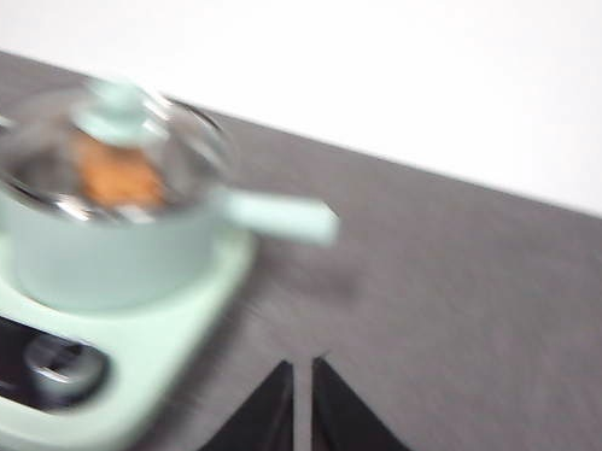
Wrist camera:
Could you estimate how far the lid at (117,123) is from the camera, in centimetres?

35.5 cm

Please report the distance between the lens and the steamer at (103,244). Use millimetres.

330 mm

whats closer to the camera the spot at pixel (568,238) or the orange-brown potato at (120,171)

the orange-brown potato at (120,171)

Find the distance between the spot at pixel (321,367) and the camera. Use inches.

4.6 in

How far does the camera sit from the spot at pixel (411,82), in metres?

0.730 m

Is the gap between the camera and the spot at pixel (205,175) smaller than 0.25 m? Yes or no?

no

